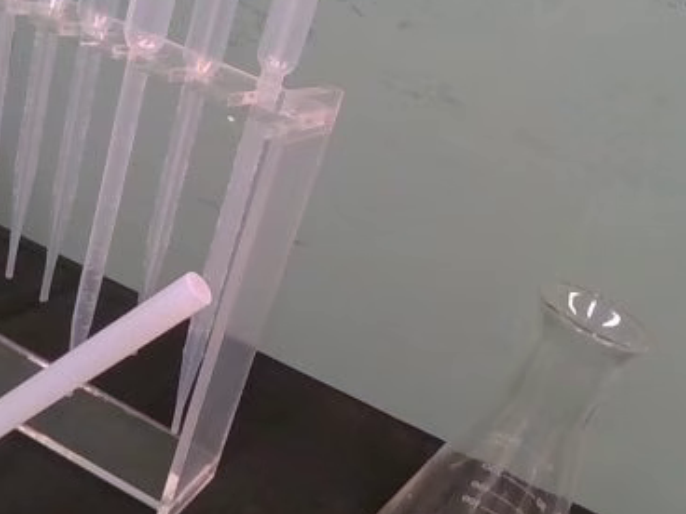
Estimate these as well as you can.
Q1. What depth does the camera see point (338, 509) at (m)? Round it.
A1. approx. 0.35 m

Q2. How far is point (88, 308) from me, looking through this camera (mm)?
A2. approx. 302 mm

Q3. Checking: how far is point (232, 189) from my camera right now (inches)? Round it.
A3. approx. 11 in

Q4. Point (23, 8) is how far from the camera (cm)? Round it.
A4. approx. 27 cm

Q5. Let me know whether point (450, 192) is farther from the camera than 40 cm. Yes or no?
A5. yes

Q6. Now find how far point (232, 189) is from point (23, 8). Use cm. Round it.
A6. approx. 10 cm

